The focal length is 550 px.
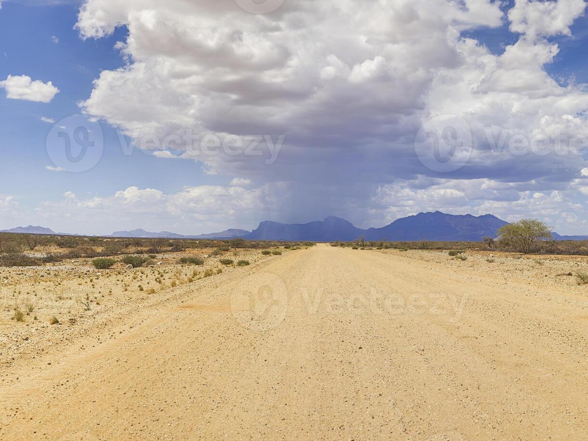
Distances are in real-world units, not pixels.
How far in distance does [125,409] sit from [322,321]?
19.6 ft

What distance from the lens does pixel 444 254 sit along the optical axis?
50.1m

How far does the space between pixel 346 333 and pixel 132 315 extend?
21.6 ft

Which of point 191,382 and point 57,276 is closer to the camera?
point 191,382

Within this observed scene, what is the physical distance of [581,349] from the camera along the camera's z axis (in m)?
8.38

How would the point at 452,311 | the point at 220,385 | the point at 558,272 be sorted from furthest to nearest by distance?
the point at 558,272 > the point at 452,311 > the point at 220,385

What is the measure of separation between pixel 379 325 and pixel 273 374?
3958 mm

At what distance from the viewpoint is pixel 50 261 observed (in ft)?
141

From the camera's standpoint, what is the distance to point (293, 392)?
684cm

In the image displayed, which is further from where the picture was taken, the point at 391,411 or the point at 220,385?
the point at 220,385

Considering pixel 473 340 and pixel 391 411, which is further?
pixel 473 340

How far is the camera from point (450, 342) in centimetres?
924

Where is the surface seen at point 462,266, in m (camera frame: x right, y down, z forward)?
(9.87, 2.67, 30.85)

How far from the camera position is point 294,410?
6.18 metres

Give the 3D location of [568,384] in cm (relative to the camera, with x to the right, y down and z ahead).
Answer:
(348, 208, 662)

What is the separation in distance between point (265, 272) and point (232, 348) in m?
18.9

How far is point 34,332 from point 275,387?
24.7 ft

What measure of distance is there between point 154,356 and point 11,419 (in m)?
2.95

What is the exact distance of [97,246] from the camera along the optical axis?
7640cm

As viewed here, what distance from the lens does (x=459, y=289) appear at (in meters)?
17.1

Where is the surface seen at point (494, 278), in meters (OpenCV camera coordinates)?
(8.13, 2.34, 21.34)

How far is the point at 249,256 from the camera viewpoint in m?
53.6

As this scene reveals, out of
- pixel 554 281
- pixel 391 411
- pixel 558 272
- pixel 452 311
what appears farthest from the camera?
pixel 558 272
